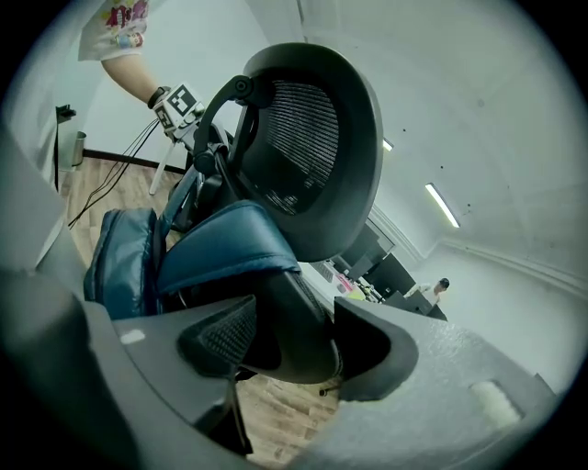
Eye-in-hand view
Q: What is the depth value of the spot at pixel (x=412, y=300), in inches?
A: approx. 47.5 in
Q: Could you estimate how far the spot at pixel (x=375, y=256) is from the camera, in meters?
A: approx. 1.290 m
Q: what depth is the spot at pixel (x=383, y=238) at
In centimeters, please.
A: approx. 351.4 cm
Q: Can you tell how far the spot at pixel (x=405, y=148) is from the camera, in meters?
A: approx. 2.158 m
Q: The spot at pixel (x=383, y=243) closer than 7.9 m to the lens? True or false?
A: true
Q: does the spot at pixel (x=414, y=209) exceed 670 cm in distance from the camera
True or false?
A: false
